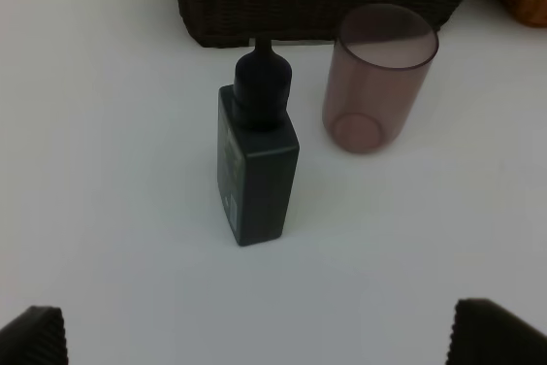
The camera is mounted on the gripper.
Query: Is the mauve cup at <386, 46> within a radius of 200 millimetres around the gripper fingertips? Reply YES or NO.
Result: NO
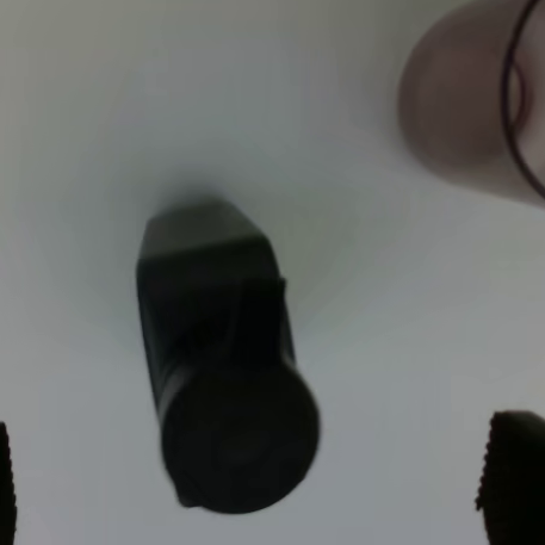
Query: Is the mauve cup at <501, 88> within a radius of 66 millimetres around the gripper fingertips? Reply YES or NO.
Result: NO
